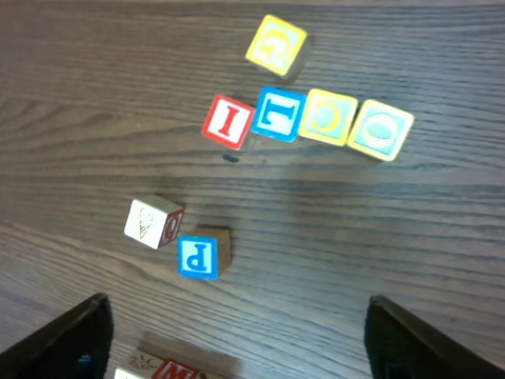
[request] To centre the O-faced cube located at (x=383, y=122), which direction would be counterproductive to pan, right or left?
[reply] Left.
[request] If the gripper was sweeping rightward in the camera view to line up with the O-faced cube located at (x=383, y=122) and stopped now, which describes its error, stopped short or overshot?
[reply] Stopped short.
